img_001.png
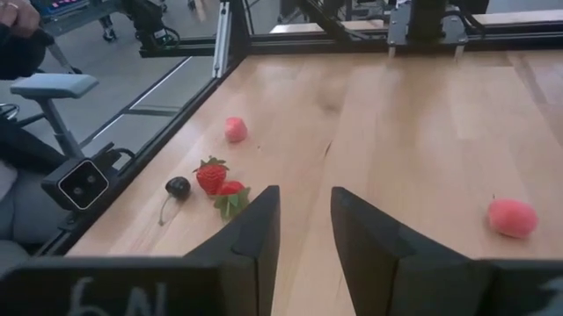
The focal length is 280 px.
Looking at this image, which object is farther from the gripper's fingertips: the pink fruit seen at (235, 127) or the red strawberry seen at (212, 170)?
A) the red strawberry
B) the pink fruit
B
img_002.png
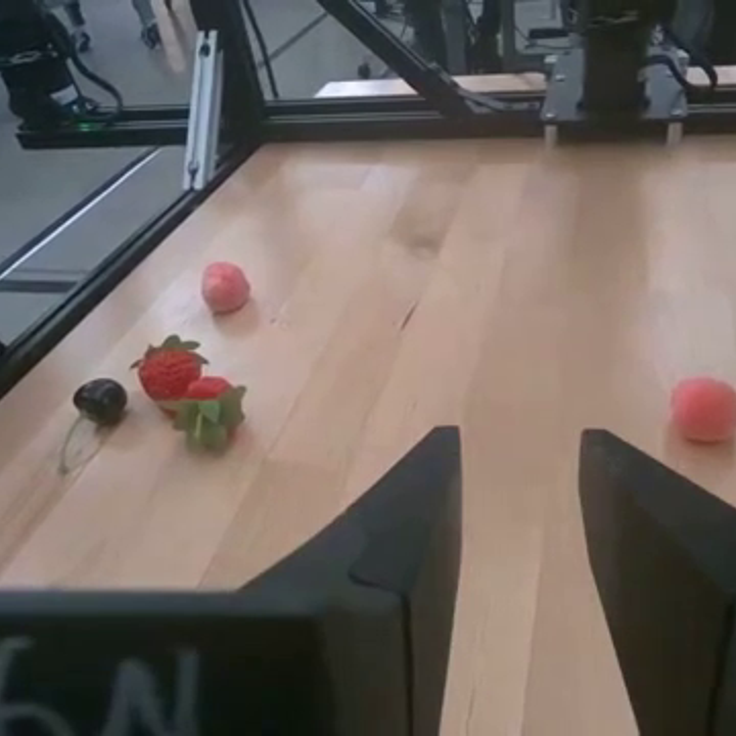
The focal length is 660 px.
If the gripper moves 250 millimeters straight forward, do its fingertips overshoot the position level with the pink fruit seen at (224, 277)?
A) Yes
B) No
B
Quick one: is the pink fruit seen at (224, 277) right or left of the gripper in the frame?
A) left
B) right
A
